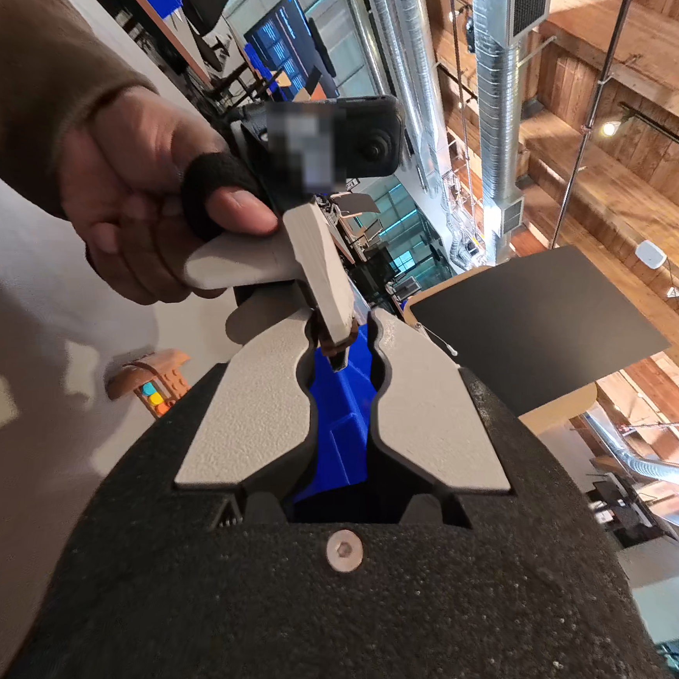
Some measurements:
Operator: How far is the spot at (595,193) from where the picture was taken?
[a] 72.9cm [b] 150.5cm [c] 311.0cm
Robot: c
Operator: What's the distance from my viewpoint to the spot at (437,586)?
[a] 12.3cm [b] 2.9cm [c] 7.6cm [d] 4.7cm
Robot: d
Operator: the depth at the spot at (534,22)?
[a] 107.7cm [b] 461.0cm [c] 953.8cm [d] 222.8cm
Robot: d
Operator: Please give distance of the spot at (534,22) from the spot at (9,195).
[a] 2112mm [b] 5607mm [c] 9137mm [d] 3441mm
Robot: d
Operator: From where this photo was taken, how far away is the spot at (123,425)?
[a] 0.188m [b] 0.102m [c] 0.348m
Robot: a
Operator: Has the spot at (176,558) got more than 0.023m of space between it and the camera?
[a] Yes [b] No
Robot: a
